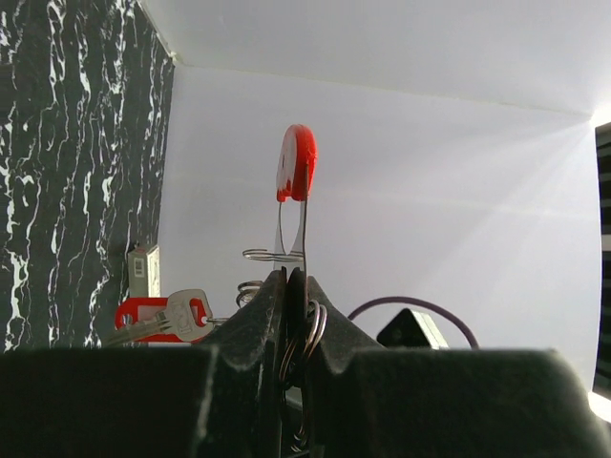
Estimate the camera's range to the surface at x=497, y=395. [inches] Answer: roughly 1.2 inches
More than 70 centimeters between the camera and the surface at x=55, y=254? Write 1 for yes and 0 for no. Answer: 0
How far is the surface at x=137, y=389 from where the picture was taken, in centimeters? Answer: roughly 3.1 centimeters
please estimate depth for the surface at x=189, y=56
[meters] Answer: roughly 0.775 meters
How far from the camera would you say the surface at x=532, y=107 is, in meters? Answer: roughly 0.840 meters
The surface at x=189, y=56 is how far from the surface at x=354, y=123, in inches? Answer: roughly 14.8 inches
